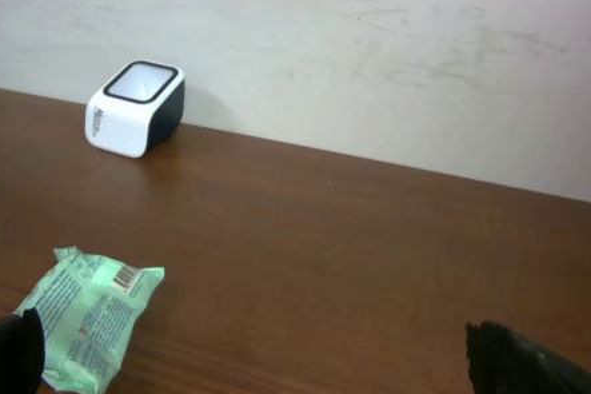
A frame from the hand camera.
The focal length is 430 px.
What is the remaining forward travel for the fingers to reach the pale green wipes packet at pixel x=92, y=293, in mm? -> 156 mm
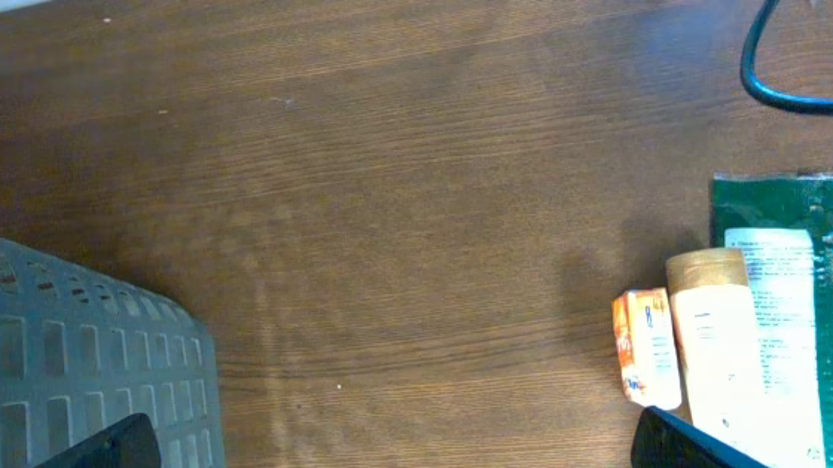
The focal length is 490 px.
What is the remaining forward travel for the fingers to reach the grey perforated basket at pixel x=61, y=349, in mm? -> 112 mm
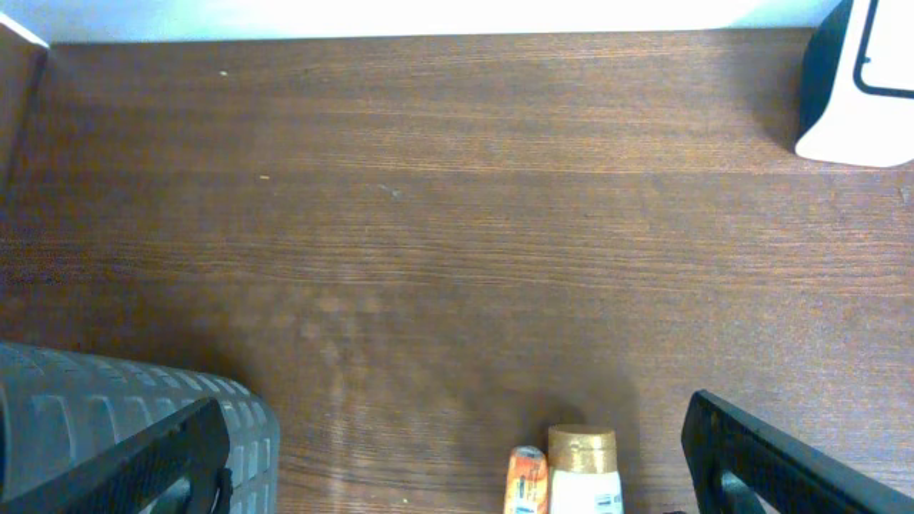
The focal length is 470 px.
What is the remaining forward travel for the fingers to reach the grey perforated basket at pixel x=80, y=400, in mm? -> 64 mm
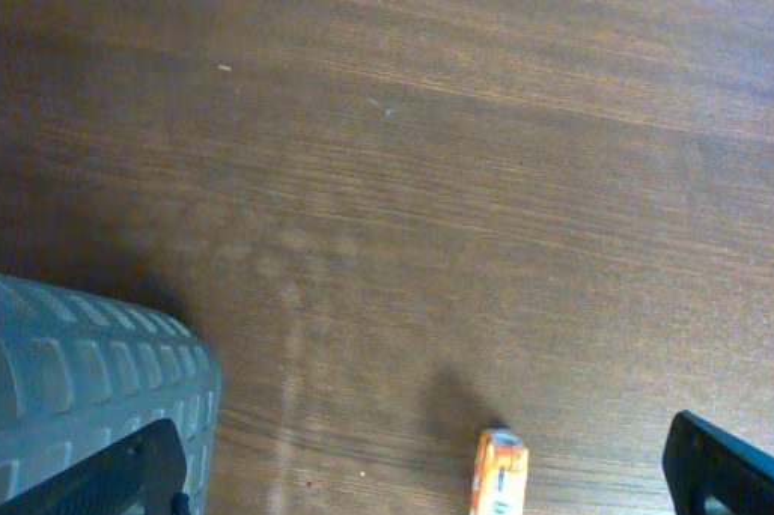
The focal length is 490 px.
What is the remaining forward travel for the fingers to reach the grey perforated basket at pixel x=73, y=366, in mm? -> 61 mm
